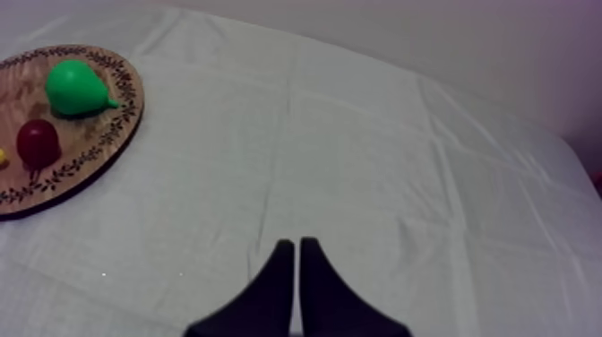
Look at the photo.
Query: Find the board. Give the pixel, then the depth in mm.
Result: (89, 152), 307 millimeters
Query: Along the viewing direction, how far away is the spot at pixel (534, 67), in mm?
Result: 571 millimeters
